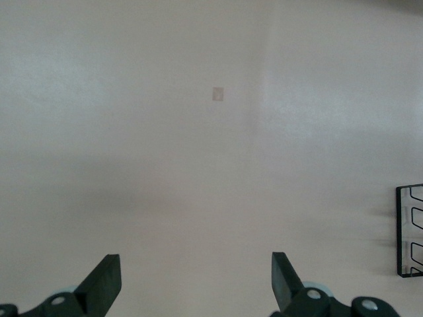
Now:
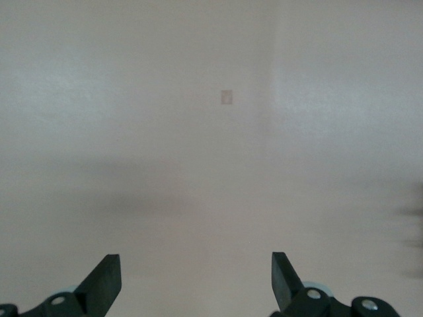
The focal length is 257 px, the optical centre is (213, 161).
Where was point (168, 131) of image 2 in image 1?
[159, 123]
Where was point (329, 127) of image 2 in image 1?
[312, 129]
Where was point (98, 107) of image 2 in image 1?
[91, 94]
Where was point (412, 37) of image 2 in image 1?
[391, 52]
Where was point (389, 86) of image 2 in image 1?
[369, 95]
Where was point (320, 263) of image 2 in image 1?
[297, 257]
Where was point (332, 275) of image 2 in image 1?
[307, 270]
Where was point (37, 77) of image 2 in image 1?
[32, 60]
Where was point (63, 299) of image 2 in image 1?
on the gripper
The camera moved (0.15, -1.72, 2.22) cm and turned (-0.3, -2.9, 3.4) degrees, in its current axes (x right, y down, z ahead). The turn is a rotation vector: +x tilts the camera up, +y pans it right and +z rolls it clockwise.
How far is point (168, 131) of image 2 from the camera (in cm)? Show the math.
Match in image 1: (159, 123)
Lens distortion: small
With the camera's turn undone = (159, 123) rotated by (0.3, 2.9, -3.4) degrees = (170, 125)
Shift in y = 125 - 131 = -6 px, too small to triangulate
Estimated depth: about 55.1 cm
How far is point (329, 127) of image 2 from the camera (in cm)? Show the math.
Match in image 1: (312, 129)
Lens distortion: small
With the camera's turn undone = (312, 129) rotated by (0.3, 2.9, -3.4) degrees = (325, 121)
Shift in y = 121 - 127 = -6 px, too small to triangulate
Estimated depth: about 54.7 cm
